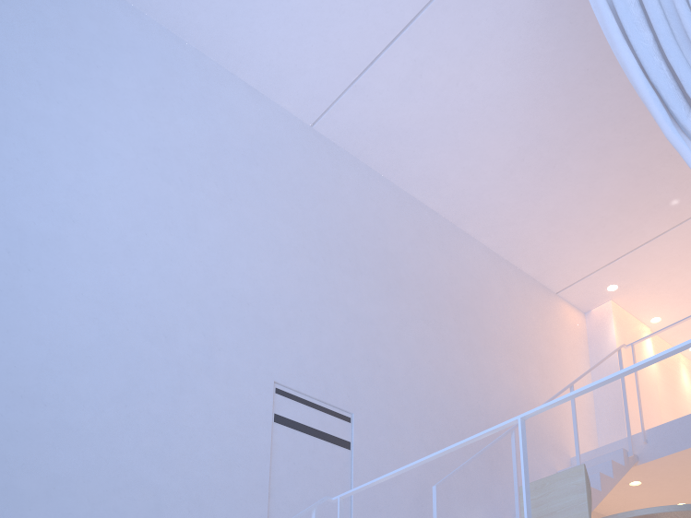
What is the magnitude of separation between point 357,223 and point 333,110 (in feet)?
1.46

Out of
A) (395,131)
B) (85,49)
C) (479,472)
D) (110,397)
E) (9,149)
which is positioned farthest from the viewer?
(395,131)

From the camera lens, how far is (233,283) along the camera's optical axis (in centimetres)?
288

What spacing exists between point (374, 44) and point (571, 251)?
1547 mm

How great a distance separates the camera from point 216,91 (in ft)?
10.9

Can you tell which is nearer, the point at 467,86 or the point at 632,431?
the point at 467,86

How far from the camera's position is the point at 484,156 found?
3.74 meters

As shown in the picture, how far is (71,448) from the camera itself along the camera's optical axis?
2.14 m

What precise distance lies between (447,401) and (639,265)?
5.04ft

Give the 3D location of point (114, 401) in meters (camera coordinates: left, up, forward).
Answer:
(0.70, -0.41, 2.31)

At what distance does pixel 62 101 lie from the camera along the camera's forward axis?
2.78m

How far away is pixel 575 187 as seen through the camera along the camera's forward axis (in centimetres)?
387

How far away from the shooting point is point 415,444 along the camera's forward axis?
3104 mm

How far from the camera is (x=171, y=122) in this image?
3.07m

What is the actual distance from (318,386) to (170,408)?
0.66m

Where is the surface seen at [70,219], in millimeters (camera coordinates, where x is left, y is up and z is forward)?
(851, 106, 2559)

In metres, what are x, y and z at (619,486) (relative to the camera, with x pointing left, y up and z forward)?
(-1.40, -1.10, 3.72)

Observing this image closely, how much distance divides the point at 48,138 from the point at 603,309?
3.10 meters

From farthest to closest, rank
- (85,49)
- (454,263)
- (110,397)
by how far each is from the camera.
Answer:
1. (454,263)
2. (85,49)
3. (110,397)

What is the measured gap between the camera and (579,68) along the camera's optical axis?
11.1 feet

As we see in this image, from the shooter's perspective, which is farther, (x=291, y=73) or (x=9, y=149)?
(x=291, y=73)

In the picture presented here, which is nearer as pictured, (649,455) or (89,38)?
(89,38)

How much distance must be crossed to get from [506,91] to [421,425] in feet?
4.48
